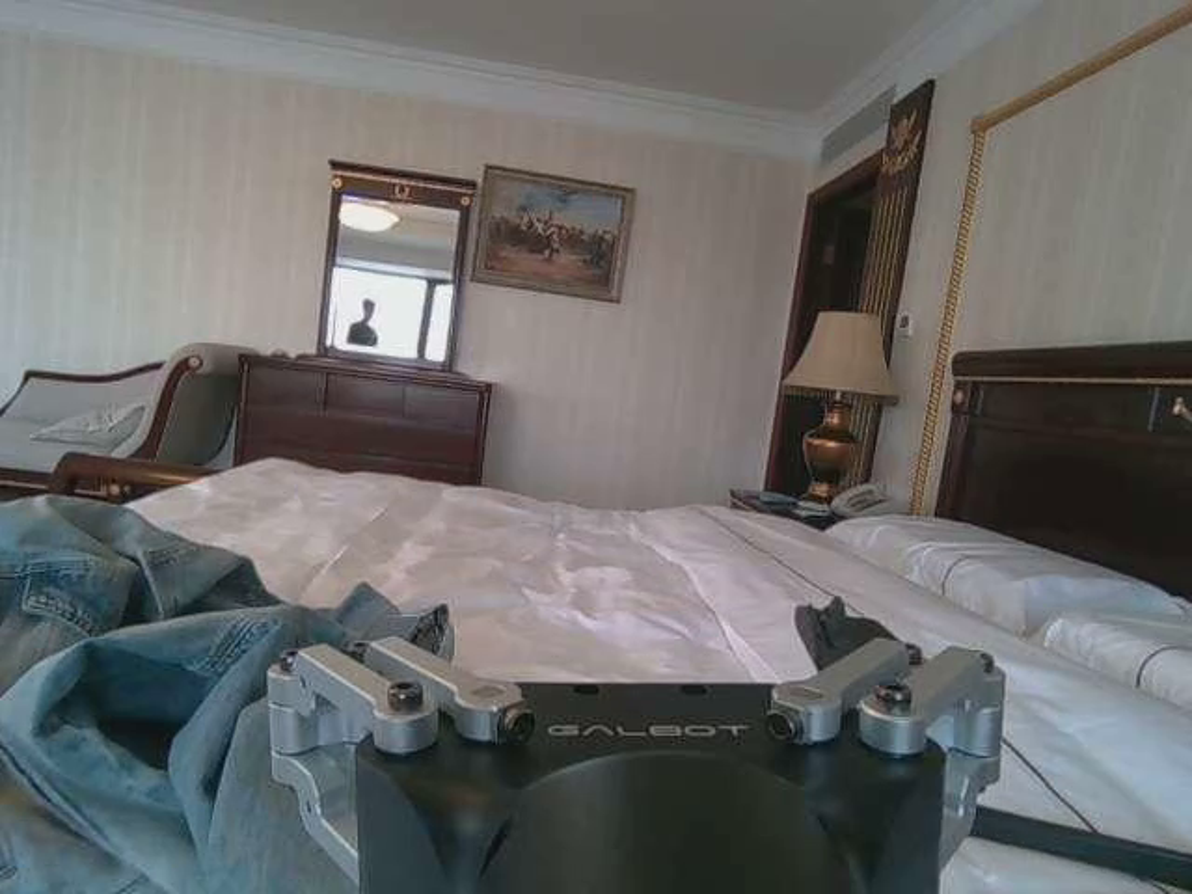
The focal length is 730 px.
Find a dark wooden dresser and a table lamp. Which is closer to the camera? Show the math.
Dark wooden dresser: pixel (321, 410), depth ≈ 340.4 cm
Table lamp: pixel (842, 362), depth ≈ 266.4 cm
Compare the depths: 266.4 < 340.4
Answer: table lamp
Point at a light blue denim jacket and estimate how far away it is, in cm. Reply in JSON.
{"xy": [138, 790], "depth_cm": 41.3}
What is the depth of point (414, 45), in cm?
362.0
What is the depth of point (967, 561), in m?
1.595
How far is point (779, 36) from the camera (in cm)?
314.8
